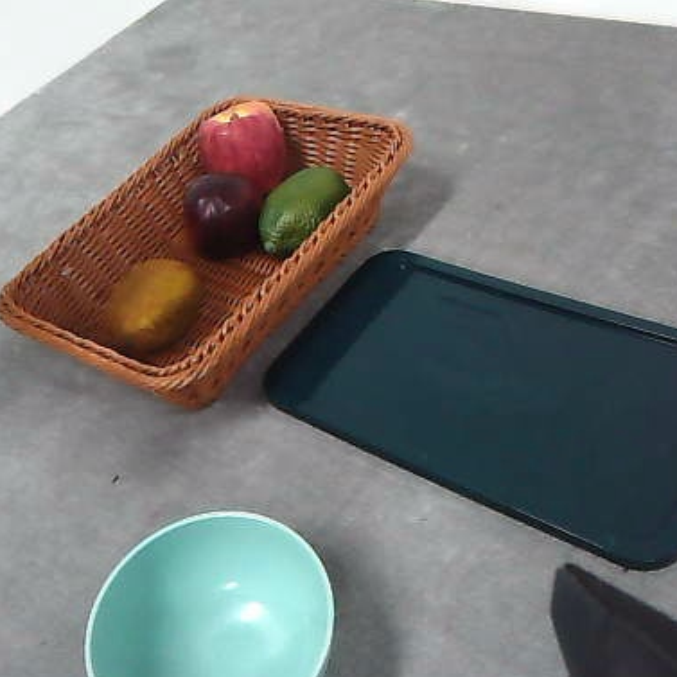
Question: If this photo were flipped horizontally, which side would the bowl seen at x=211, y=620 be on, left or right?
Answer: right

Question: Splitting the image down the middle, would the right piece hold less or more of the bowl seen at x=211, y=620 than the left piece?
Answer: less

